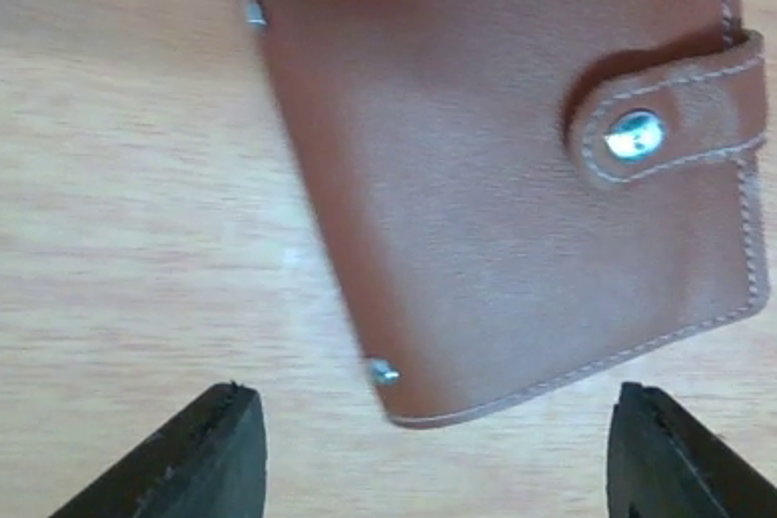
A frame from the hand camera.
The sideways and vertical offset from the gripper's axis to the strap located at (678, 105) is 4.0 cm to the right and 2.1 cm up.
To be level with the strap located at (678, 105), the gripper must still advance 5.2 cm.
